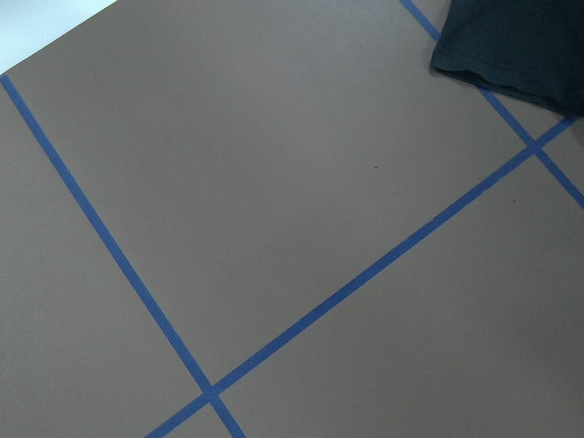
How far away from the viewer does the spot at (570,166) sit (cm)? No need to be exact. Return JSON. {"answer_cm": 43}
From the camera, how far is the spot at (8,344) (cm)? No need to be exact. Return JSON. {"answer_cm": 40}
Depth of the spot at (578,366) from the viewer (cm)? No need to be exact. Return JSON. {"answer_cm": 40}
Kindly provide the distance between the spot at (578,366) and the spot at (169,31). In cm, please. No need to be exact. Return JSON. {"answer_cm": 53}
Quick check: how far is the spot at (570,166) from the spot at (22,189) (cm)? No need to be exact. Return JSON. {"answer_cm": 56}
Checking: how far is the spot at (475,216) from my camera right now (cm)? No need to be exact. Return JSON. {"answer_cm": 42}
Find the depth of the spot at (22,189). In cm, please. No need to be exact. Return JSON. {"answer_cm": 43}
